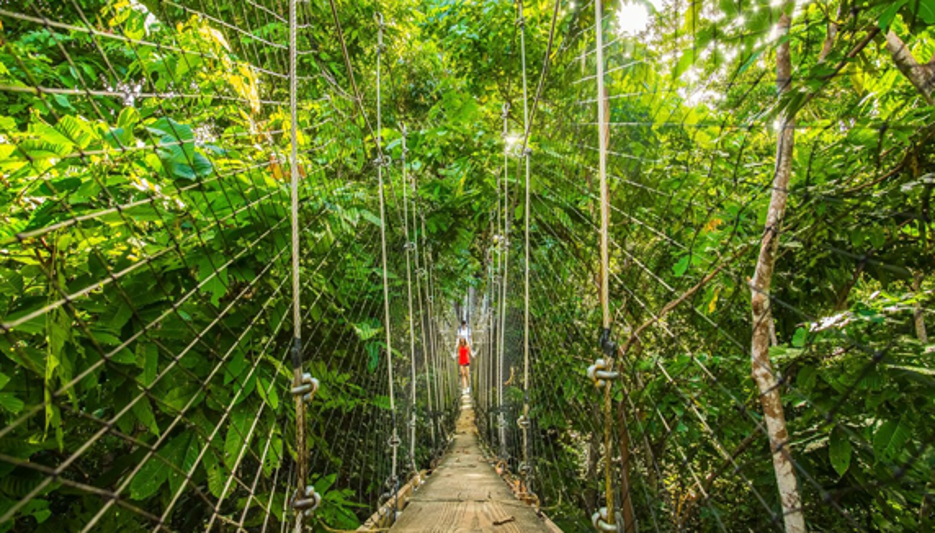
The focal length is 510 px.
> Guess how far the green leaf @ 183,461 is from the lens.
66.8 inches or so.
